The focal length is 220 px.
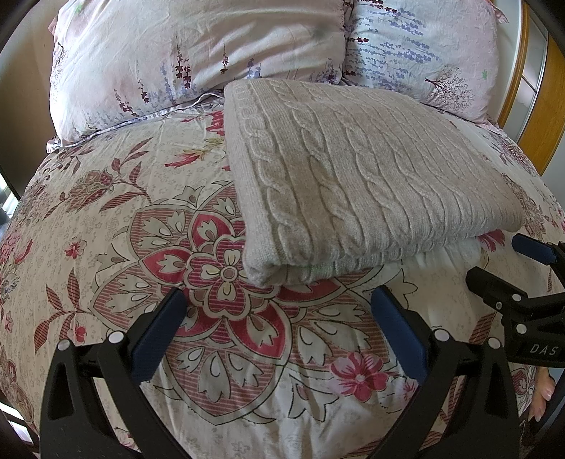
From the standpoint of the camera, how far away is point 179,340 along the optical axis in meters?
0.096

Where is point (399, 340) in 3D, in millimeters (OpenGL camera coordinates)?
(48, -45, -72)

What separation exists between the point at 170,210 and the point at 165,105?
0.210m

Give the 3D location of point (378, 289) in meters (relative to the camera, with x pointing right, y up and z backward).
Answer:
(0.048, -0.030, -0.100)

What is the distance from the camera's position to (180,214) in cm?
14.6

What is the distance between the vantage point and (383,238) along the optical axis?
9.9 cm

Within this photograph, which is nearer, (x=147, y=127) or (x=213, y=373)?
(x=213, y=373)

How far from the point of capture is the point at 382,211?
0.338 feet

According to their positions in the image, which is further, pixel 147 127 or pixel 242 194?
pixel 147 127

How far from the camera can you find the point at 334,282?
0.118 metres

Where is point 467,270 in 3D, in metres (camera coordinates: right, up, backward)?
(0.136, -0.030, -0.118)

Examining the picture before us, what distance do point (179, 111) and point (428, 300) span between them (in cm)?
34.7

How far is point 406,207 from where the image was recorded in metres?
0.103

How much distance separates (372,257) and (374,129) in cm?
8.5

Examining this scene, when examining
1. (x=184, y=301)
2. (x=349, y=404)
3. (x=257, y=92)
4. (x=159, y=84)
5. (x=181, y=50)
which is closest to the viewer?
(x=349, y=404)

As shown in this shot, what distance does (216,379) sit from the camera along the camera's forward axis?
85 mm

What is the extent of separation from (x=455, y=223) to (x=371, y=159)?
66 mm

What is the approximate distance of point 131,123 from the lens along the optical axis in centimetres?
25.9

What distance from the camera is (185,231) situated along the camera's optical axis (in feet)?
0.451

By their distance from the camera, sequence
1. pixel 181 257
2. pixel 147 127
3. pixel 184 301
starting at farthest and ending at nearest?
pixel 147 127
pixel 181 257
pixel 184 301

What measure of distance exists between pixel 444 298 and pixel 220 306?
135mm

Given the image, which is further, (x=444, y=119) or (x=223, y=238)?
(x=444, y=119)

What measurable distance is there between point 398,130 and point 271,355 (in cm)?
16.7
